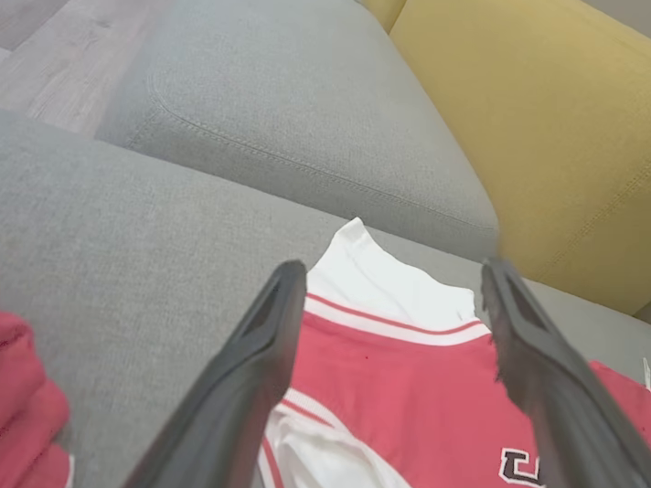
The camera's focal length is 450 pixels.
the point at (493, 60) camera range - 0.90 m.
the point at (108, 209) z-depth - 0.30 m.
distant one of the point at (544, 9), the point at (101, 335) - The point at (544, 9).
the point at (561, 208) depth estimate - 0.65 m.
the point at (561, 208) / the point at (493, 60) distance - 0.42 m.
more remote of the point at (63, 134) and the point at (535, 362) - The point at (63, 134).
